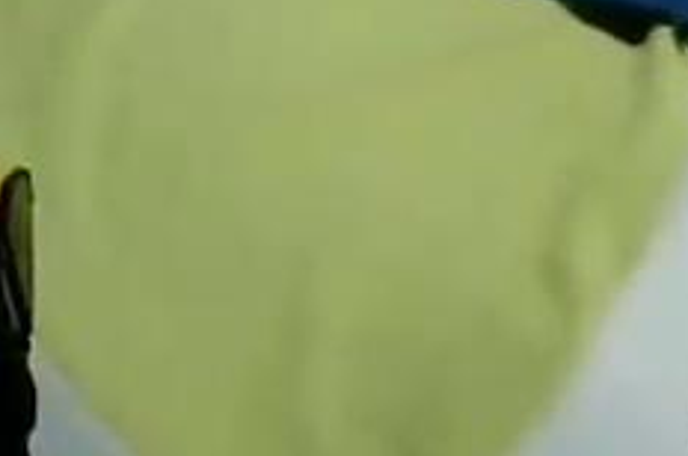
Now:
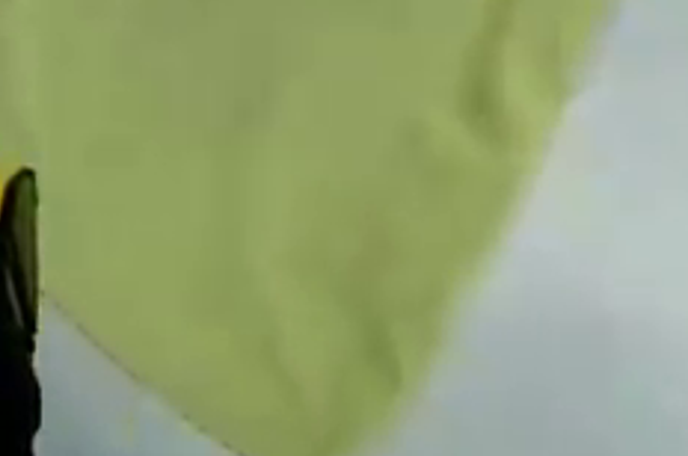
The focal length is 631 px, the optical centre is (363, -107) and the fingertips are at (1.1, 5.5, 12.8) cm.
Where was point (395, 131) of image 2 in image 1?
[462, 275]
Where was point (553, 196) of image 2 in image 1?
[612, 361]
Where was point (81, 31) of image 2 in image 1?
[138, 117]
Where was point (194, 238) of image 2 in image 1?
[244, 364]
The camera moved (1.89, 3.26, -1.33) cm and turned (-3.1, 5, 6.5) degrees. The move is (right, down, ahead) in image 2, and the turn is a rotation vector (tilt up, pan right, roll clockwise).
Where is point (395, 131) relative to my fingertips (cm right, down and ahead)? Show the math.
In image 1: (462, 275)
Lens distortion: too large to triangulate
Depth ~ 18.7 cm
Right of the camera ~ 1.0 cm
Down from the camera ~ 7.5 cm
Offset = (right, down, depth) - fingertips = (1.0, 7.5, 18.7) - (1.1, 5.5, 12.8) = (-0.1, 2.0, 5.9) cm
Would closing now pinch that exact spot? no
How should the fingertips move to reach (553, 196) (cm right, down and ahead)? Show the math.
In image 1: (612, 361)
Lens distortion: too large to triangulate
Depth ~ 16.1 cm
Right of the camera ~ 5.5 cm
Down from the camera ~ 8.8 cm
Offset = (right, down, depth) - fingertips = (5.5, 8.8, 16.1) - (1.1, 5.5, 12.8) = (4.4, 3.3, 3.3) cm
Would closing now pinch that exact spot? no
